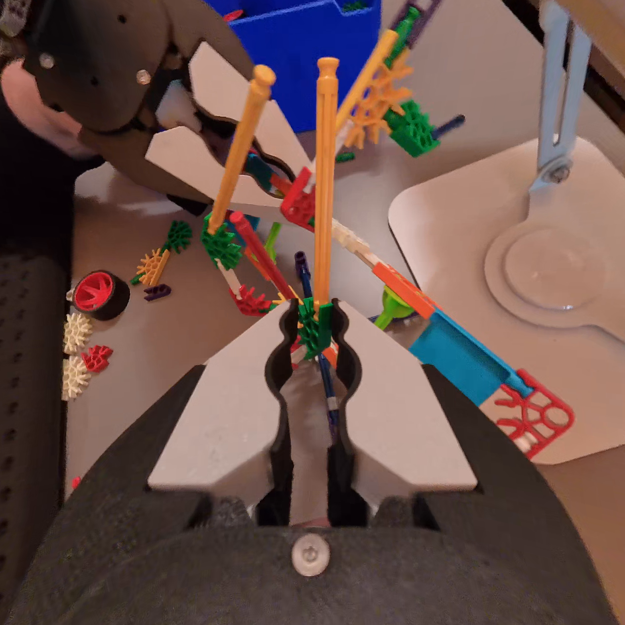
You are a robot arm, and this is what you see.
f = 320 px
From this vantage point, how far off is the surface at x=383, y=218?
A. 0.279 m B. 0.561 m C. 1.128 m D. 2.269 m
A
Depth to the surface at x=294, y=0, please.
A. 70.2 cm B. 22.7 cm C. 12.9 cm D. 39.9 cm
D
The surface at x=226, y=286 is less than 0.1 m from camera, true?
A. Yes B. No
B
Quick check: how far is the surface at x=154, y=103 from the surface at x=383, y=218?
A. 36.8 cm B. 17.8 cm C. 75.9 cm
B
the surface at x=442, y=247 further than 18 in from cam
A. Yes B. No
B
